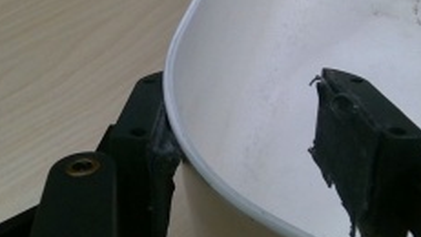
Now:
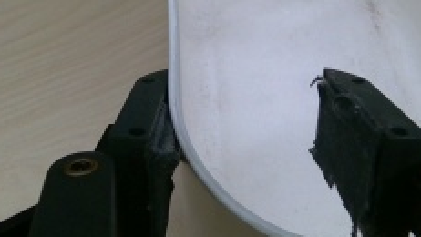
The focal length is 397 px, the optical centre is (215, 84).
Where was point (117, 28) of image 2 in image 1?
[114, 68]
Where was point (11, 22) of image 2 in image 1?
[0, 77]
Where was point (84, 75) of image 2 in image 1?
[87, 124]
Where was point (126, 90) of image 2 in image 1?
hidden
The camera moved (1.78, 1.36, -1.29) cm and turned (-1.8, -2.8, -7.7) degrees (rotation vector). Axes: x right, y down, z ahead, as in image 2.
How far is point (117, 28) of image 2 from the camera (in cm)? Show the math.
In image 1: (114, 68)
Lens distortion: small
Without the rotation = (114, 68) rotated by (1.8, 2.8, 7.7) degrees = (138, 44)
Parallax in x = 138 − 117 = 21 px
Pixels from centre = 138 − 215 = -77 px
Depth = (focal length × move right − pixels from centre × move ahead) ÷ parallax = (397 × 1.78 − (-77) × (-1.29)) ÷ 21 = (706.66 − 99.33) ÷ 21 = 607.33 ÷ 21 = 28.9 cm
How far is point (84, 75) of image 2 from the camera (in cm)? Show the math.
In image 1: (87, 124)
Lens distortion: small
Without the rotation = (87, 124) rotated by (1.8, 2.8, 7.7) degrees = (105, 95)
Parallax in x = 105 − 84 = 21 px
Pixels from centre = 105 − 215 = -110 px
Depth = (focal length × move right − pixels from centre × move ahead) ÷ parallax = (397 × 1.78 − (-110) × (-1.29)) ÷ 21 = (706.66 − 141.9) ÷ 21 = 564.76 ÷ 21 = 26.9 cm
